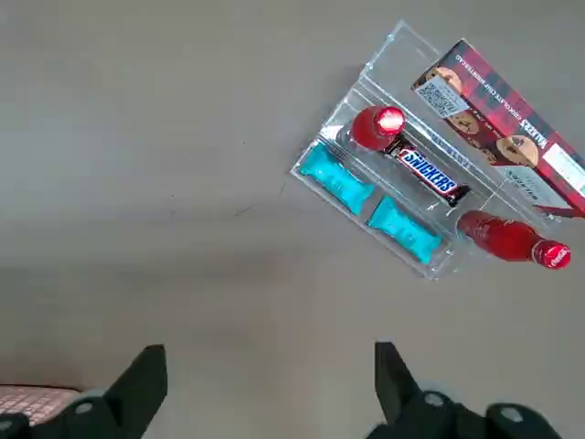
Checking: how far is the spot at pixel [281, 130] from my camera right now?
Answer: 597 mm
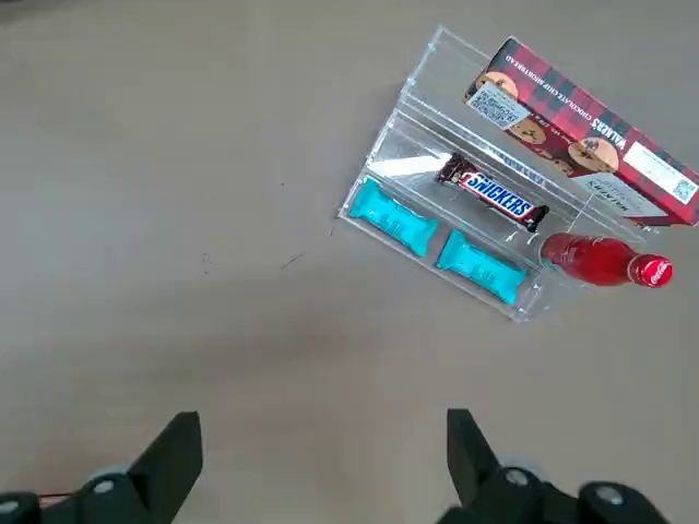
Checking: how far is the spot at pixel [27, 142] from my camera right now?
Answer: 612 mm
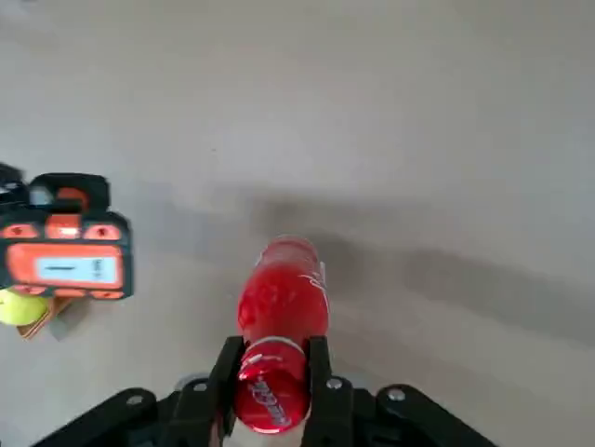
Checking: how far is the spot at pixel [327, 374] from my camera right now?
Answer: 115 mm
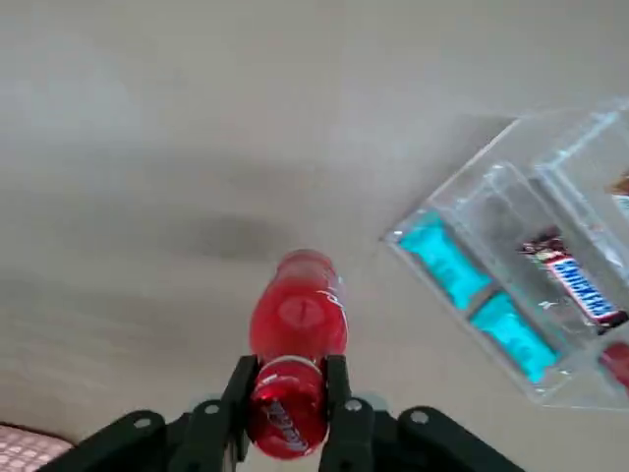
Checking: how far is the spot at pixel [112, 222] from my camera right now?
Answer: 517 mm
